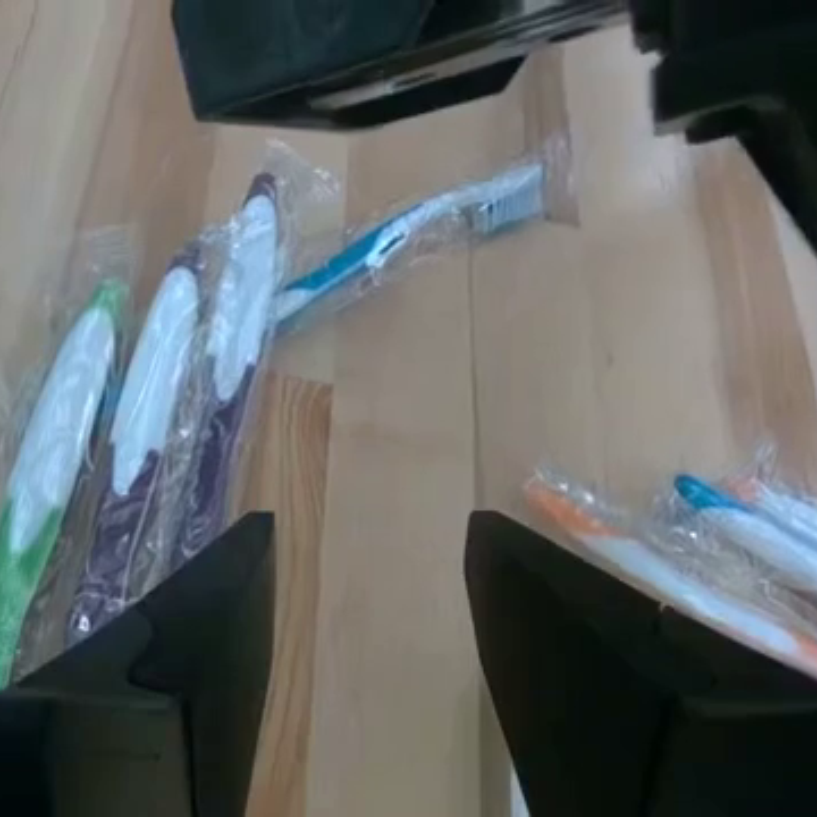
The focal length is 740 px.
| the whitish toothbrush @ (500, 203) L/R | right |
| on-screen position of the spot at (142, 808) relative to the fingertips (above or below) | below |
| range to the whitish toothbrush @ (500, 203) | 25.4cm |
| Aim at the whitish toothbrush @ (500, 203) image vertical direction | up |
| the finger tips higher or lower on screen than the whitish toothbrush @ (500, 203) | lower |
